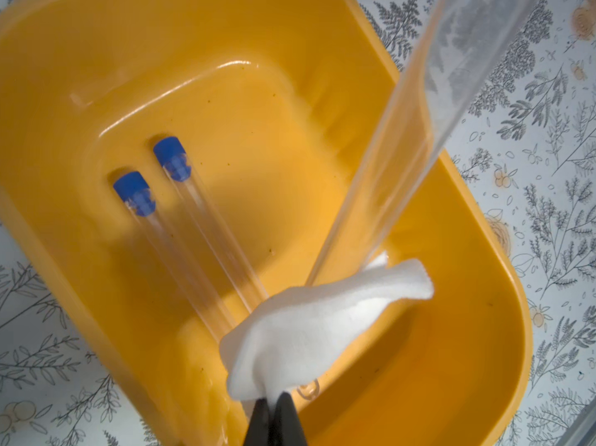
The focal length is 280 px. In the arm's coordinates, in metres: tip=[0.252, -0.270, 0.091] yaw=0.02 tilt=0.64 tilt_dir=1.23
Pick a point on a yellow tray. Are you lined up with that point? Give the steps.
Yellow tray: at (264, 80)
Spot straight below the gripper: (239, 355)
Gap right in the picture ≈ 0.013 m
Gap up in the picture ≈ 0.160 m
Picture right, in the arm's axes = (cos(yaw), sin(yaw)) = (cos(0.02), sin(0.02)) = (1.000, 0.020)
Picture up, in the arm's axes = (-sin(yaw), cos(yaw)) = (-0.020, 1.000)
Move = gap right × picture right + gap up × picture up = 0.013 × (1.000, 0.020) + 0.160 × (-0.020, 1.000) = (0.010, 0.160) m
Goal = tip + move = (0.252, -0.270) + (0.010, 0.160) = (0.262, -0.110) m
Distance to move = √(0.010² + 0.160²) = 0.160 m
Lined up (within 0.02 m)? 0.160 ≥ 0.02, so no
